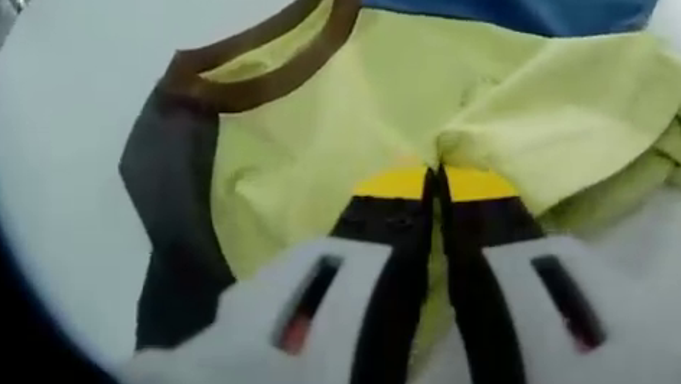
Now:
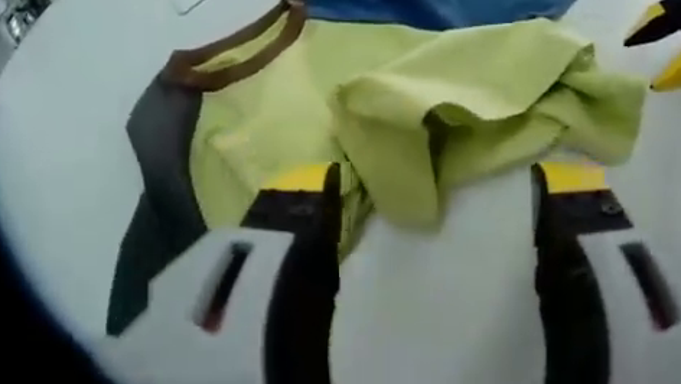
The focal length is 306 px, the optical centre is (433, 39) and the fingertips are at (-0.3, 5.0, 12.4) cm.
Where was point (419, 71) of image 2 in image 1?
[537, 96]
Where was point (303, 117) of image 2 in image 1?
[365, 153]
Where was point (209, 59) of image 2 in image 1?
[226, 63]
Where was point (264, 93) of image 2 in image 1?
[307, 118]
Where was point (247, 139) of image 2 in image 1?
[287, 185]
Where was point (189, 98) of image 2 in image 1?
[200, 121]
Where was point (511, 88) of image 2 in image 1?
[635, 122]
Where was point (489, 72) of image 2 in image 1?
[611, 100]
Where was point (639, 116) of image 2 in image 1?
out of view
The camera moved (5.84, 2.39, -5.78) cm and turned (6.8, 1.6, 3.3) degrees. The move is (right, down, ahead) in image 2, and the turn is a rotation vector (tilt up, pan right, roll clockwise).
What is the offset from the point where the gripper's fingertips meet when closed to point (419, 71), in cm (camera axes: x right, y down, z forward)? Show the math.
Match in image 1: (537, 96)
Lens distortion: small
With the camera's turn undone = (537, 96) rotated by (-6.8, -1.6, -3.3) degrees = (535, 128)
Disparity in x = 535 - 419 = 116 px
Pixels from centre = 535 - 433 = 102 px
Depth = (focal length * move right - pixels from centre * move ahead) / disparity = (306 * 5.84 - 102 * (-5.78)) / 116 = (1787.04 - (-589.56)) / 116 = 2376.6 / 116 = 20.5 cm
Right of the camera = (x - centre x) * depth / focal length = (419 - 433) * 20.5 / 306 = -0.9 cm
Down from the camera = (y - centre y) * depth / focal length = (71 - 39) * 20.5 / 306 = 2.1 cm
Offset = (right, down, depth) - fingertips = (-0.9, 2.1, 20.5) - (-0.3, 5.0, 12.4) = (-0.6, -2.9, 8.1) cm
Between the fingers? no
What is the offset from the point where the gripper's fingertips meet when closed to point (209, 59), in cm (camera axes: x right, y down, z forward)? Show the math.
Match in image 1: (226, 63)
Lens distortion: large, but it has little effect on this depth
With the camera's turn undone = (226, 63) rotated by (-6.8, -1.6, -3.3) degrees = (212, 114)
Disparity in y = 114 - 59 = 55 px
Pixels from centre = 114 - 39 = 75 px
Depth = (focal length * move down - pixels from centre * move ahead) / disparity = (306 * 2.39 - 75 * (-5.78)) / 55 = (731.34 - (-433.5)) / 55 = 1164.84 / 55 = 21.2 cm
Right of the camera ~ -19.3 cm
Down from the camera ~ 1.8 cm
Offset = (right, down, depth) - fingertips = (-19.3, 1.8, 21.2) - (-0.3, 5.0, 12.4) = (-19.0, -3.2, 8.8) cm
Between the fingers? no
